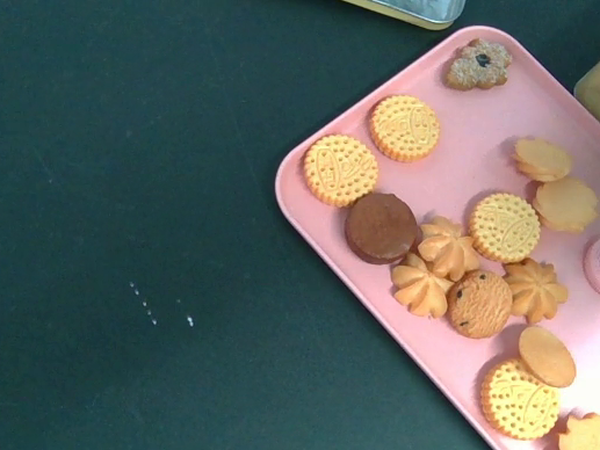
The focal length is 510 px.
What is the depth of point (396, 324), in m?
0.311
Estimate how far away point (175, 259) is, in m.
0.307
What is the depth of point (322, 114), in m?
0.345
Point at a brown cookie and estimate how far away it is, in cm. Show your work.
Pixel: (481, 298)
Edge pixels: (479, 270), (479, 338)
Apparent size = 338 - 270 = 68 px
True size ≈ 4.1 cm
Depth = focal length × true size / apparent size = 510 × 4.1 / 68 = 30.8 cm
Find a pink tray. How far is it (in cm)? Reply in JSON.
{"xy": [525, 108], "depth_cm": 36.5}
